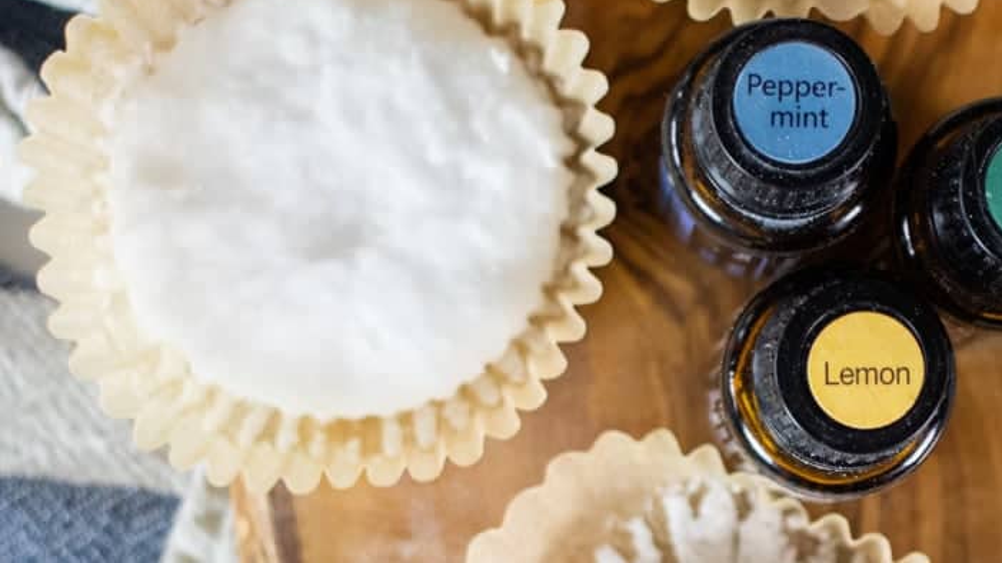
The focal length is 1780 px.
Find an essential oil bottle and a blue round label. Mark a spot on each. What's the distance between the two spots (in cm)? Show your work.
Essential oil bottle: pixel (776, 142), depth ≈ 19.8 cm
Blue round label: pixel (795, 102), depth ≈ 19.9 cm
Offset in the image plane ≈ 0.5 cm
Depth offset = 19.9 − 19.8 = 0.1 cm
Distance = √(offset in the image plane² + depth offset²) = √(0.5² + 0.1²) = 0.5 cm
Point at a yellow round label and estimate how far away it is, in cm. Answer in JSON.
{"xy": [865, 369], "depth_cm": 19.8}
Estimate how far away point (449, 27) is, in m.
0.222
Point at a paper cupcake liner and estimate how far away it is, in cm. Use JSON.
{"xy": [86, 215], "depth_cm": 22.4}
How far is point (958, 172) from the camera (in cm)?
20.1
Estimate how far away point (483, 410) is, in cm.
22.5
